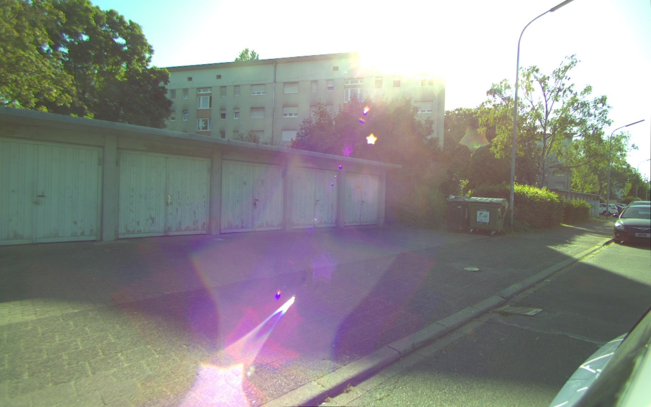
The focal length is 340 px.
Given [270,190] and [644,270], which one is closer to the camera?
[644,270]

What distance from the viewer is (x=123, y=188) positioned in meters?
8.81

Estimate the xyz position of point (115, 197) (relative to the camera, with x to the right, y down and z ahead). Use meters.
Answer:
(-5.27, -0.06, 8.64)

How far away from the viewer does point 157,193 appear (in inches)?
369

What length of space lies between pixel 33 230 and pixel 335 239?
7570 mm

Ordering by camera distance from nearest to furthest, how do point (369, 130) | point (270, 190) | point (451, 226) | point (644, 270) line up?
1. point (644, 270)
2. point (270, 190)
3. point (451, 226)
4. point (369, 130)

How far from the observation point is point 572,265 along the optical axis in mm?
8202

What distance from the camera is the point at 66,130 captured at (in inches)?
309

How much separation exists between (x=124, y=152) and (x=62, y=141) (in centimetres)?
130

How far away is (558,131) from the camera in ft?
115

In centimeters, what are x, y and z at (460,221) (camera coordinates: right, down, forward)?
(559, 86, 1346)

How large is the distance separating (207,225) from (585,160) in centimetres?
4265

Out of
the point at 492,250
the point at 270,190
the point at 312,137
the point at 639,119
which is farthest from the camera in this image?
the point at 639,119

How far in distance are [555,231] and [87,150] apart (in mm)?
17895

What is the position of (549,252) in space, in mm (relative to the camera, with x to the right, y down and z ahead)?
(6493, 1445, 9580)

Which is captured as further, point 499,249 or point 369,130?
point 369,130

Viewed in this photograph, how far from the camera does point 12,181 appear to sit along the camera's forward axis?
289 inches

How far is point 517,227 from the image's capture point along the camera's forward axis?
568 inches

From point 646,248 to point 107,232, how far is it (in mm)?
16408

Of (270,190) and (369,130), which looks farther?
(369,130)

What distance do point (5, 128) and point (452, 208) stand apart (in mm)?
13816

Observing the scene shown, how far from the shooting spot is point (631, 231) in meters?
12.4

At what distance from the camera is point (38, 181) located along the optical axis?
25.0 feet
